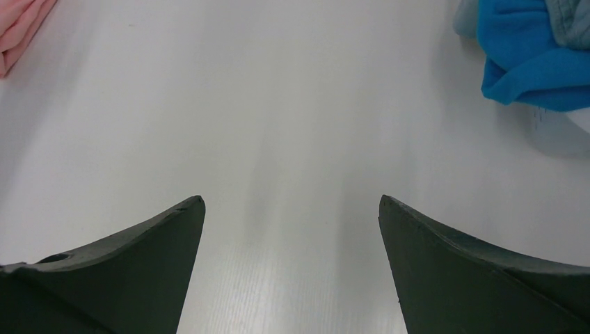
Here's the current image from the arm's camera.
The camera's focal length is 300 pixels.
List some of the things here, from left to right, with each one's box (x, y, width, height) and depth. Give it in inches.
gray cloth: [453, 0, 26, 38]; 10.2 in
blue cloth: [477, 0, 113, 111]; 6.6 in
clear plastic container: [531, 107, 59, 50]; 8.8 in

